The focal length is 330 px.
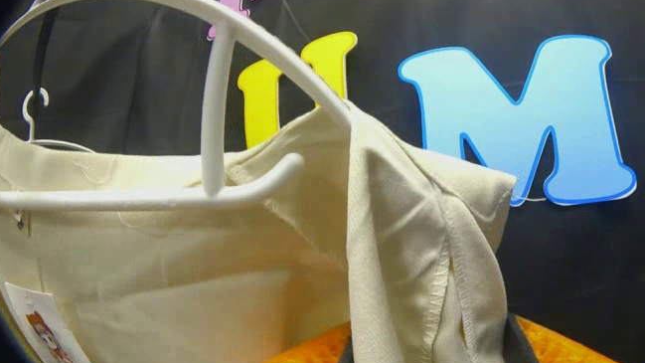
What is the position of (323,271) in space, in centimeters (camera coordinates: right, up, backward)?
(-0.1, -4.1, -12.5)

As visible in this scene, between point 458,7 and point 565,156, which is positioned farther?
point 458,7

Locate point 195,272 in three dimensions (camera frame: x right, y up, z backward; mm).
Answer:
(-57, -41, -122)

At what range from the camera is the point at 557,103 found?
0.372 m

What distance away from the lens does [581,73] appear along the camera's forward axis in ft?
1.134

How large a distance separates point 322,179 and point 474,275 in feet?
0.220

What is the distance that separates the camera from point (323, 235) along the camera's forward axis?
116 millimetres

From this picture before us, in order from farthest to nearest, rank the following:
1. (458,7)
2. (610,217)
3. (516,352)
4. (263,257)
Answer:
(458,7), (610,217), (263,257), (516,352)

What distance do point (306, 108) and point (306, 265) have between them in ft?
1.855

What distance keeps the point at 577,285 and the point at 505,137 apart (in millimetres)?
312

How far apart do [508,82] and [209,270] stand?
502 mm

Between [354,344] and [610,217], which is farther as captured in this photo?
[610,217]

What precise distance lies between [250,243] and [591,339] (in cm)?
61.4

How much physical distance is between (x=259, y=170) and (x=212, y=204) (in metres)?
0.022

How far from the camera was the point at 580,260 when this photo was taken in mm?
358

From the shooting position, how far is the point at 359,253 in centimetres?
9.8

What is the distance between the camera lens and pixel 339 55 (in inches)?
23.52

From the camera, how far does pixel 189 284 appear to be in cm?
12.4

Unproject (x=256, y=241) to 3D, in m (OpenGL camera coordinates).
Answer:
(-0.026, -0.025, -0.118)

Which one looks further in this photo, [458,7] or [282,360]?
[458,7]

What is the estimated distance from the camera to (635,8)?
27.3 cm

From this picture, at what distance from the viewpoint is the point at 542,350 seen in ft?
0.245

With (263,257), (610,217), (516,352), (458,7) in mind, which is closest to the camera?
(516,352)
